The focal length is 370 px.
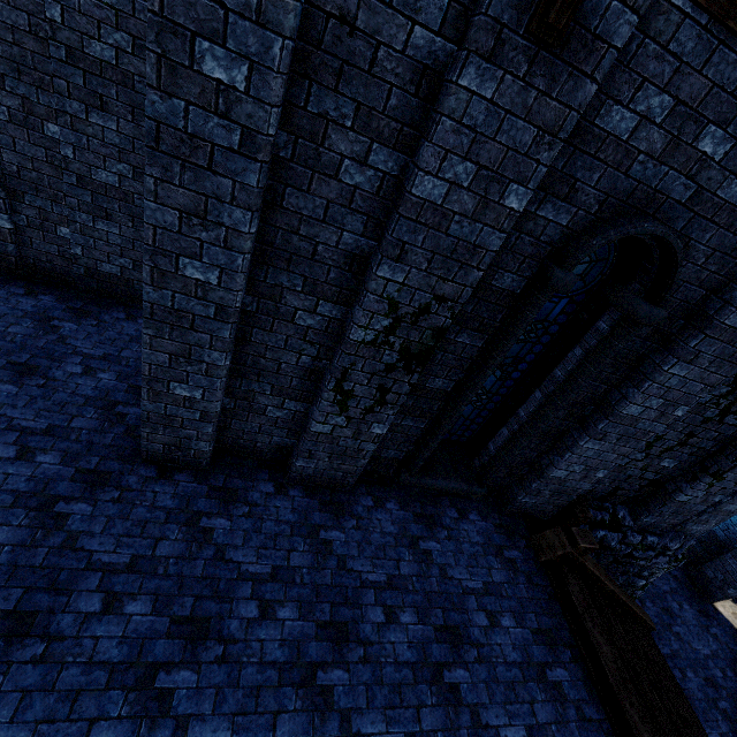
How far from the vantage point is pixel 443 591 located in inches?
196

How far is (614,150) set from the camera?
123 inches

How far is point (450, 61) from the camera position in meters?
2.67

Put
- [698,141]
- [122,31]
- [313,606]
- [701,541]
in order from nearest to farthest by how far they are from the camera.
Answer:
[698,141], [313,606], [122,31], [701,541]

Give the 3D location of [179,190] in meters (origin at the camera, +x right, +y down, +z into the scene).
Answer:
(-1.44, -1.35, 2.80)

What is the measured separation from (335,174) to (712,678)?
45.9 feet

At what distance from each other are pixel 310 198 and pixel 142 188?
4122 millimetres

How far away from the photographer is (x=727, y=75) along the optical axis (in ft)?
9.38

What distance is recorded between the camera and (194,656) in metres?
3.55

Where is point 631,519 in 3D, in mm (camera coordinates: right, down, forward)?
(5143, 2960, 7203)

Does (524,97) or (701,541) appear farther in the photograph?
(701,541)

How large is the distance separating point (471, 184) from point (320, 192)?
4.11ft

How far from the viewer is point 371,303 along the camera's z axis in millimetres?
3564

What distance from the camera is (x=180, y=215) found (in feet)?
9.58

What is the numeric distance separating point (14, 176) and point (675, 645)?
16.8m

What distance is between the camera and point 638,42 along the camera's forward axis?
2686 millimetres

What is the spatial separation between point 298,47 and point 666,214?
356 centimetres

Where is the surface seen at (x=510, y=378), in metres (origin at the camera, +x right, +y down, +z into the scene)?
(2.07, 0.14, 5.38)

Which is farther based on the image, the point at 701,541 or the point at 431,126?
the point at 701,541

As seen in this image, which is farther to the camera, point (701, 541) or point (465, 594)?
point (701, 541)

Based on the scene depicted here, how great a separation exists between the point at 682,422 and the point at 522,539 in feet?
10.1

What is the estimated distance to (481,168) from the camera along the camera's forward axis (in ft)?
9.45

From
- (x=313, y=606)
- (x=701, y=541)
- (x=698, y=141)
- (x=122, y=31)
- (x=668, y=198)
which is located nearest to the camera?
(x=698, y=141)
